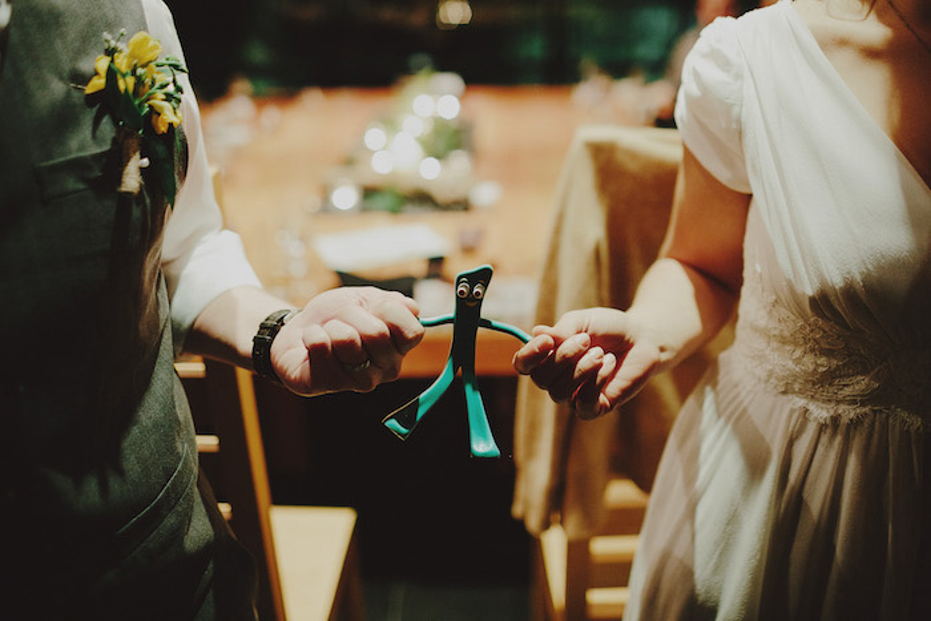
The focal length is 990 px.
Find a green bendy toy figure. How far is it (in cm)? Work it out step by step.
Pixel: (459, 361)
Edges: (472, 454), (483, 265)
Size in pixels = sqrt((483 - 472)^2 + (454 - 265)^2) = 189 px
True size ≈ 15.2 cm
Distance = focal length * true size / size in pixels = 990 * 15.2 / 189 = 79.6 cm
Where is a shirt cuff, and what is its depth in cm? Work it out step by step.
Pixel: (208, 279)
Edges: (172, 333), (238, 236)
Size in pixels = sqrt((238 - 172)^2 + (333 - 236)^2) = 117 px
True size ≈ 10.5 cm
Distance = focal length * true size / size in pixels = 990 * 10.5 / 117 = 88.8 cm
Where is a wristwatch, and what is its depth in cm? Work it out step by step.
Pixel: (266, 342)
Edges: (258, 374), (278, 310)
Size in pixels = sqrt((278 - 258)^2 + (374 - 310)^2) = 67 px
True size ≈ 5.7 cm
Distance = focal length * true size / size in pixels = 990 * 5.7 / 67 = 84.2 cm
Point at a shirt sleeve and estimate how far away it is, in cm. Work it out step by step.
Pixel: (714, 104)
Edges: (710, 24), (724, 184)
Size in pixels = sqrt((724 - 710)^2 + (184 - 24)^2) = 161 px
True size ≈ 13.7 cm
Distance = focal length * true size / size in pixels = 990 * 13.7 / 161 = 84.2 cm
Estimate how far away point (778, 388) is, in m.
0.888
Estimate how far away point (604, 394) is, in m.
0.837
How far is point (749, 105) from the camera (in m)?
0.824
